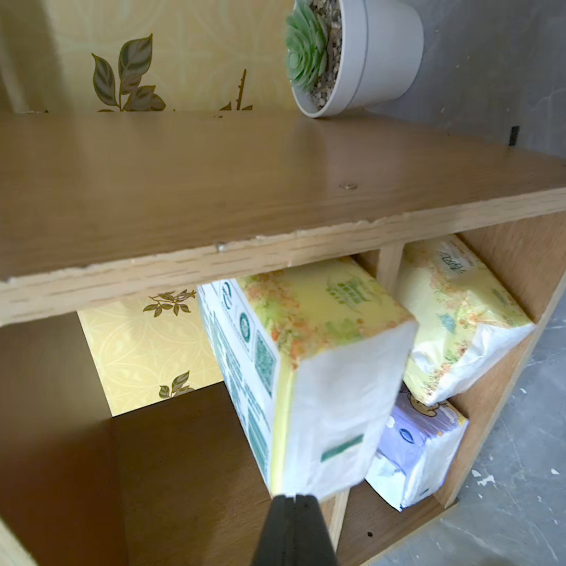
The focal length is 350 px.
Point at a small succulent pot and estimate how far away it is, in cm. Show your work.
Pixel: (379, 55)
Edges: (287, 58), (421, 58)
Span in pixels = 421 - 287 = 134 px
Real span ≈ 11.2 cm
Distance from the camera = focal length * real span / span in pixels = 350 * 11.2 / 134 = 29.3 cm
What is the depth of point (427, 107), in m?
0.304
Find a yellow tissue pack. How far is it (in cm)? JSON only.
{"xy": [310, 332], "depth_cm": 10.4}
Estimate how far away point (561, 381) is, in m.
0.252
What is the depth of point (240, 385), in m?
0.151
